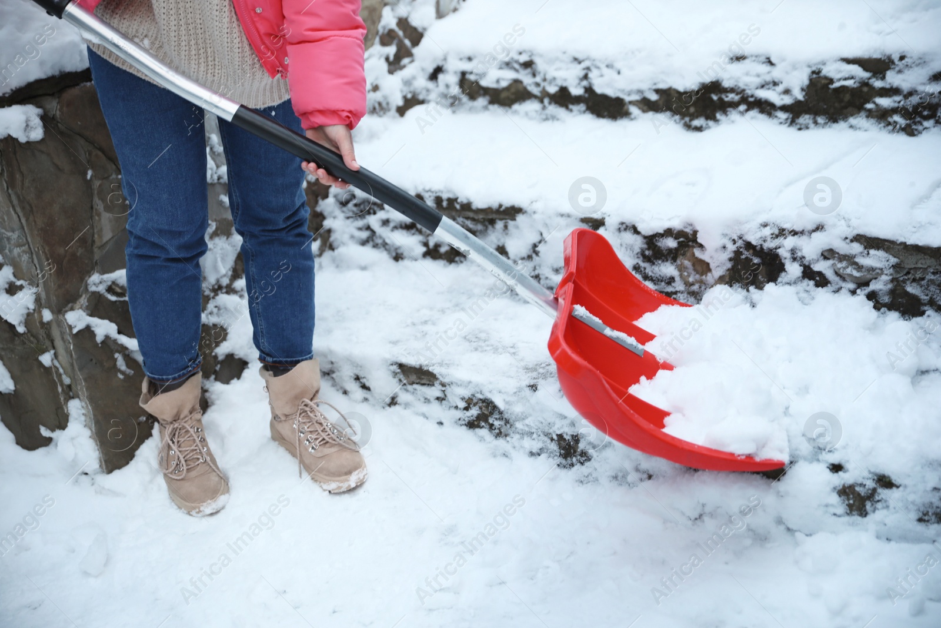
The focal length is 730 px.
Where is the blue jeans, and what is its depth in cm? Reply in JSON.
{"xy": [184, 225], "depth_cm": 116.7}
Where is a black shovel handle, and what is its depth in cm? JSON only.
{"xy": [337, 166], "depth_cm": 105.7}
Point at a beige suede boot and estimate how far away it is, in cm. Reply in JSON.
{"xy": [186, 448], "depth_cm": 131.7}
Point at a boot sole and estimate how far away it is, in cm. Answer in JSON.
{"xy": [320, 478], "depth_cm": 134.1}
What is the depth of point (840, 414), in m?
1.204
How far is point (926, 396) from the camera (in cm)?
119.6
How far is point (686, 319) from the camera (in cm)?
134.2
